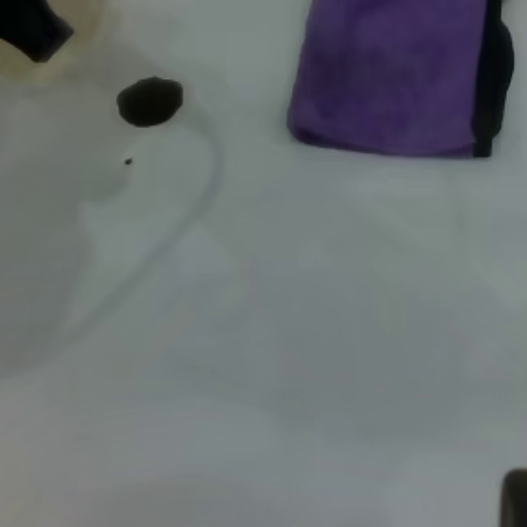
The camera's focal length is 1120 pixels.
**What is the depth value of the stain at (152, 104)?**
0.608 metres.

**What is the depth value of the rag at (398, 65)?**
0.598 metres.

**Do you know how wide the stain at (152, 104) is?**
0.035 metres.

